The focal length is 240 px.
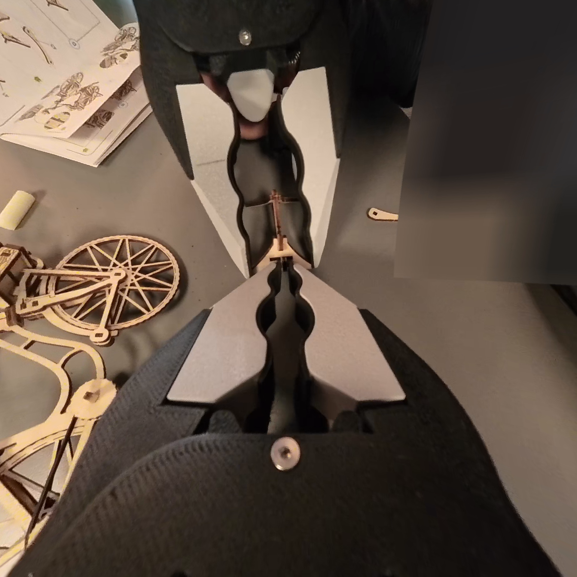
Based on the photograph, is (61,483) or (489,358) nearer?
(61,483)

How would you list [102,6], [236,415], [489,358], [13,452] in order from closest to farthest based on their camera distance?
[236,415], [13,452], [489,358], [102,6]

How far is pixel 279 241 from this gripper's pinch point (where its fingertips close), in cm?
1.5

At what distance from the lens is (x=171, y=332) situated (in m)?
0.148

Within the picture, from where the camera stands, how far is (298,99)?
0.399 ft

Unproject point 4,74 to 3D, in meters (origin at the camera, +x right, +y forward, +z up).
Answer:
(-0.223, 0.191, 0.168)

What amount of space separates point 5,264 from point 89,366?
2.53 inches

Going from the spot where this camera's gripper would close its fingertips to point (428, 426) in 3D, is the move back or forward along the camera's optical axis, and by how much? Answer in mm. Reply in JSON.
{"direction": "back", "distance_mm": 93}

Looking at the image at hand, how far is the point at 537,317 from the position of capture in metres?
0.162

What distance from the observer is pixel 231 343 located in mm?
81

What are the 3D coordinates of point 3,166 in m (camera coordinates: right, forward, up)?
(-0.216, 0.184, 0.093)

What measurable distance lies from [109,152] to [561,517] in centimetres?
36.3

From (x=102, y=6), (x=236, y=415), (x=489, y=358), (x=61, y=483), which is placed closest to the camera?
(x=236, y=415)

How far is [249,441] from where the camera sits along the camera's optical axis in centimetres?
5.2

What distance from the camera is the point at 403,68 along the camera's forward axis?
209 mm

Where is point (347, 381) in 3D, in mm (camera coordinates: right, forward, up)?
(17, 69, -27)

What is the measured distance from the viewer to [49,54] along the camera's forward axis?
207 mm

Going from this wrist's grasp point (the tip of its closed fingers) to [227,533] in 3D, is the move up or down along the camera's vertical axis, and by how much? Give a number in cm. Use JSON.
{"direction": "down", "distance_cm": 5.6}

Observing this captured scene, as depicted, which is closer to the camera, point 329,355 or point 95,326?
point 329,355

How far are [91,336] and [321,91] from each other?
0.169 metres

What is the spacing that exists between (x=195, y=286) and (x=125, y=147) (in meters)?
0.139

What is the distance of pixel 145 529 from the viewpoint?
0.041 m

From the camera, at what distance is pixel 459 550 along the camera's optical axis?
0.039 metres

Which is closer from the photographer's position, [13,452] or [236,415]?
[236,415]

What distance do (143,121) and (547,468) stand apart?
365 millimetres

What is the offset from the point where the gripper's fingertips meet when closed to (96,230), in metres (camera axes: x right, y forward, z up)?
(-0.134, 0.017, 0.026)
